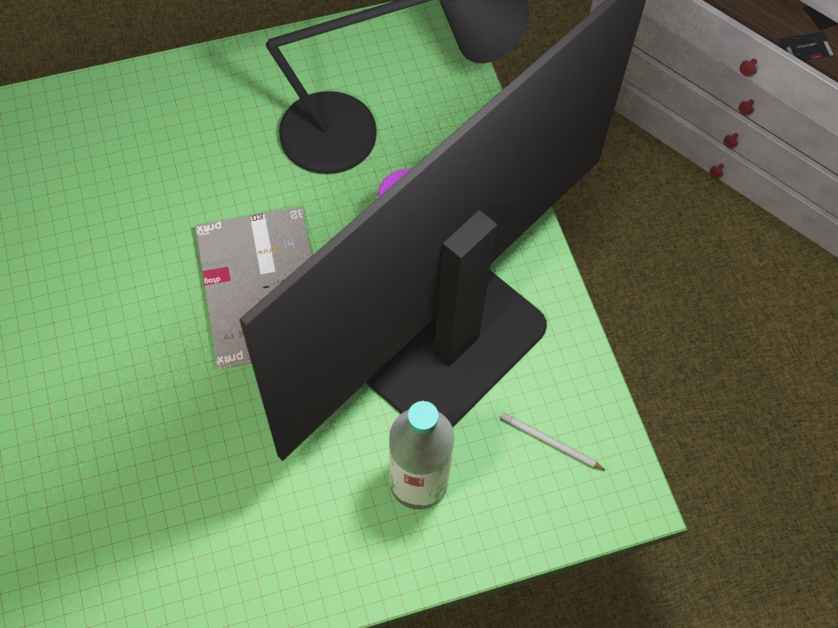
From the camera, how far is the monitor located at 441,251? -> Looks like 113 cm.
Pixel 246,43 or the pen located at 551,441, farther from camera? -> I'd go with pixel 246,43.
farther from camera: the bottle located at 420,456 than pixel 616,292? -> Nope.
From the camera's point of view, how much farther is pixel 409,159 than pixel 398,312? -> Looks like 34 cm.
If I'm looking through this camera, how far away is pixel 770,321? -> 218 cm.
